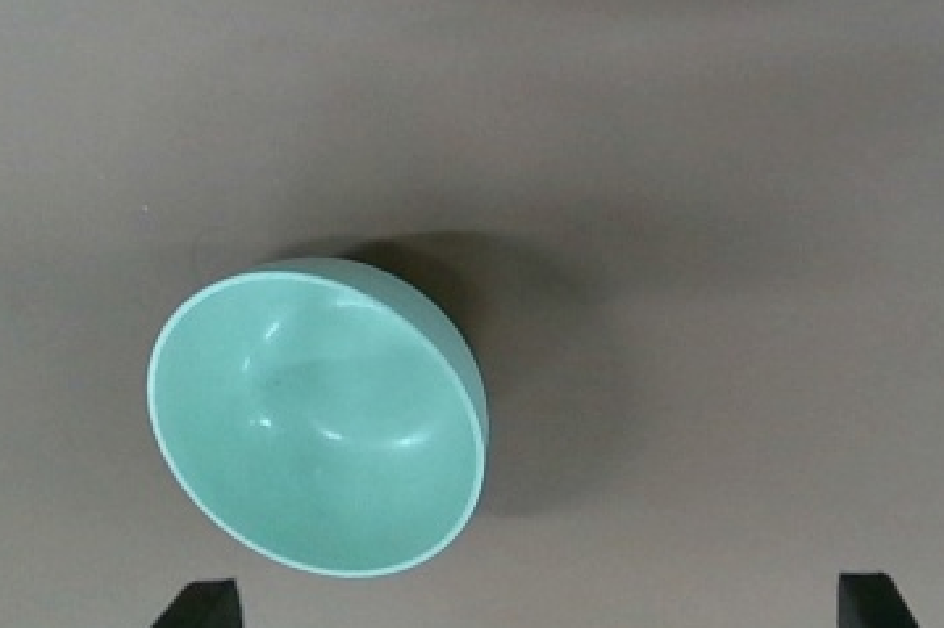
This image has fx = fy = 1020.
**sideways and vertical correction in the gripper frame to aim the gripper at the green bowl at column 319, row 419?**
left 111 millimetres / down 55 millimetres

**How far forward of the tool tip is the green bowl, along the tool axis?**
268 millimetres

